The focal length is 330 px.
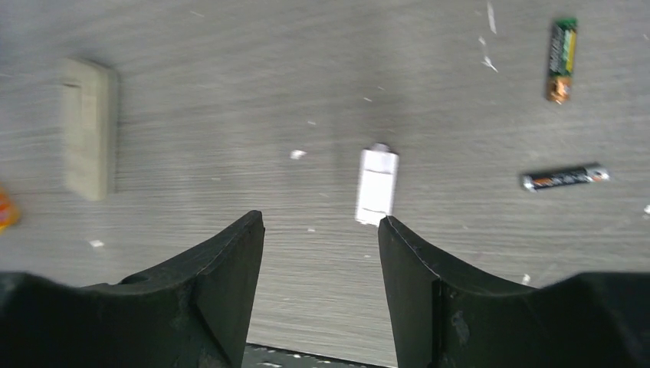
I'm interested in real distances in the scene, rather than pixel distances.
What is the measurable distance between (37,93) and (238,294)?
371 millimetres

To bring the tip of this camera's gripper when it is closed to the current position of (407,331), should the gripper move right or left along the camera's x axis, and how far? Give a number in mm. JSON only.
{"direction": "right", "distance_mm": 27}

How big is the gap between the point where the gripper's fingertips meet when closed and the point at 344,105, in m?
0.112

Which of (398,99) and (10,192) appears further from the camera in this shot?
(10,192)

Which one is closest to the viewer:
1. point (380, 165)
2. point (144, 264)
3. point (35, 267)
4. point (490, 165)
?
point (490, 165)

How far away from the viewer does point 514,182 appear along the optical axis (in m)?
0.211

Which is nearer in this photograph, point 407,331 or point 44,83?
point 407,331

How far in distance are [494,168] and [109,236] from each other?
38.2 centimetres

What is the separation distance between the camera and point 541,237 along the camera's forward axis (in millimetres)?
215

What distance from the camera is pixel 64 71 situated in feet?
0.936

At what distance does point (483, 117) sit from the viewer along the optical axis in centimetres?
20.6

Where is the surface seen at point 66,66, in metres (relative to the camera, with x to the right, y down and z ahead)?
(-0.226, -0.103, 0.284)

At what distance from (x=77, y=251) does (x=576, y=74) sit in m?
0.500

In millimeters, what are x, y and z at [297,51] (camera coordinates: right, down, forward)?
(-21, -94, 233)

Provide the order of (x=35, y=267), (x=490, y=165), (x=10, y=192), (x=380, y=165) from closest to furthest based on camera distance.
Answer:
(x=490, y=165)
(x=380, y=165)
(x=10, y=192)
(x=35, y=267)

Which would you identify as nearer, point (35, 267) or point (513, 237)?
point (513, 237)

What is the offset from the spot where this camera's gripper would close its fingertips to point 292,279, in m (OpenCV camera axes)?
(-0.027, 0.066, 0.143)

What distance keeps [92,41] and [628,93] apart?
15.62 inches

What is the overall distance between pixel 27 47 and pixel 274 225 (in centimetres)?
30.1

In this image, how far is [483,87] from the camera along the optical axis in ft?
0.661

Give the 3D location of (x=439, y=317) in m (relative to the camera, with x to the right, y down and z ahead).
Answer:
(0.024, 0.029, 0.071)

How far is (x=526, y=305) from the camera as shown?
0.044 metres

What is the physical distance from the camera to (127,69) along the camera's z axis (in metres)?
0.287

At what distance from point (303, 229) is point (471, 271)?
19.7 centimetres

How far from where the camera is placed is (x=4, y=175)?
0.392 m

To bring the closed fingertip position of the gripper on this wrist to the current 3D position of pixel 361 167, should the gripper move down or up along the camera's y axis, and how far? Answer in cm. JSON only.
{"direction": "up", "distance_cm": 3.0}

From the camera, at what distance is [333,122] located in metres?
0.239
